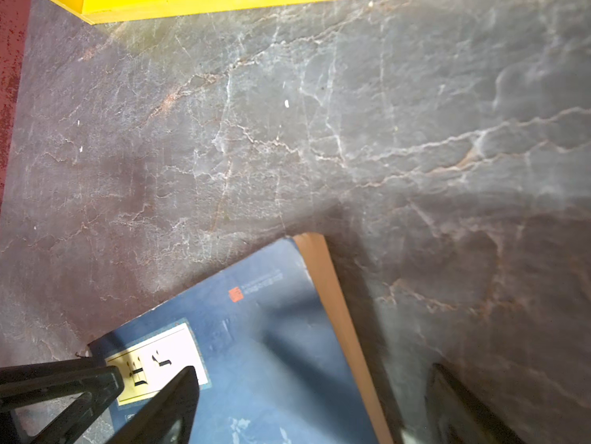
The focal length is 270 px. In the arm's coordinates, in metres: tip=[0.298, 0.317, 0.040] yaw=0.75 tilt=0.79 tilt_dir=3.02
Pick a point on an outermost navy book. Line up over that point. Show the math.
Outermost navy book: pixel (290, 413)
Going straight down, the gripper lands at: (318, 374)
Offset right in the image ≈ -0.016 m
Offset up in the image ≈ -0.018 m
Image right, in the arm's axes = (cos(yaw), sin(yaw)) = (cos(0.75), sin(0.75)) = (0.732, 0.682)
Image up, in the arm's axes = (-sin(yaw), cos(yaw)) = (-0.682, 0.732)
Move = offset right × image right + offset up × image up = -0.016 × (0.732, 0.682) + (-0.018) × (-0.682, 0.732) = (0.001, -0.024) m
New position = tip + move = (0.298, 0.317) + (0.001, -0.024) = (0.299, 0.293) m
Length of the move = √(0.001² + (-0.024)²) = 0.024 m
Lined up before moving (within 0.02 m)? 0.024 ≥ 0.02, so no
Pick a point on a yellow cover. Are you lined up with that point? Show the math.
Yellow cover: pixel (103, 15)
Going straight down, the gripper lands at: (318, 374)
Offset right in the image ≈ -0.216 m
Offset up in the image ≈ 0.246 m
Image right, in the arm's axes = (cos(yaw), sin(yaw)) = (cos(0.75), sin(0.75)) = (0.732, 0.682)
Image up, in the arm's axes = (-sin(yaw), cos(yaw)) = (-0.682, 0.732)
Move = offset right × image right + offset up × image up = -0.216 × (0.732, 0.682) + 0.246 × (-0.682, 0.732) = (-0.326, 0.033) m
New position = tip + move = (0.298, 0.317) + (-0.326, 0.033) = (-0.028, 0.350) m
Length of the move = √((-0.326)² + 0.033²) = 0.328 m
Lined up (within 0.02 m)? 0.328 ≥ 0.02, so no
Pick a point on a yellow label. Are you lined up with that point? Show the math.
Yellow label: pixel (147, 363)
Going straight down, the gripper lands at: (318, 374)
Offset right in the image ≈ -0.112 m
Offset up in the image ≈ -0.015 m (measured in the arm's xy plane; from this camera angle, the point appears above the landing spot)
Image right, in the arm's axes = (cos(yaw), sin(yaw)) = (cos(0.75), sin(0.75)) = (0.732, 0.682)
Image up, in the arm's axes = (-sin(yaw), cos(yaw)) = (-0.682, 0.732)
Move = offset right × image right + offset up × image up = -0.112 × (0.732, 0.682) + (-0.015) × (-0.682, 0.732) = (-0.072, -0.087) m
New position = tip + move = (0.298, 0.317) + (-0.072, -0.087) = (0.226, 0.230) m
Length of the move = √((-0.072)² + (-0.087)²) = 0.113 m
Lined up (within 0.02 m)? 0.113 ≥ 0.02, so no
